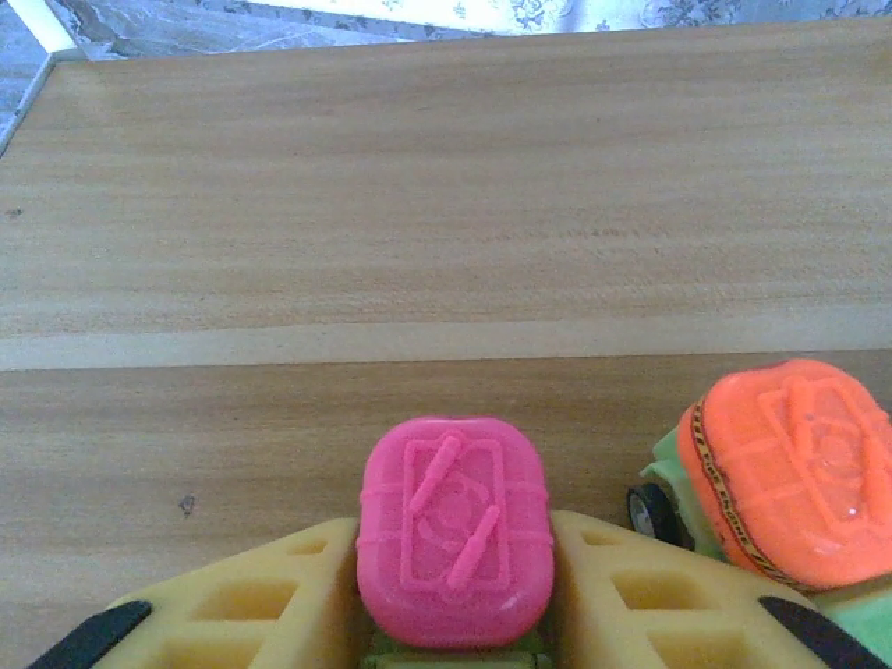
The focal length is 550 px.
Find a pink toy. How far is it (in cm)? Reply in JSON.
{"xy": [455, 527], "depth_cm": 6.8}
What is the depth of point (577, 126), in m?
0.154
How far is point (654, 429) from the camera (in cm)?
10.9
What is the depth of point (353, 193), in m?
0.146
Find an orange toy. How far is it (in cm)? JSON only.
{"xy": [797, 474], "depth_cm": 6.9}
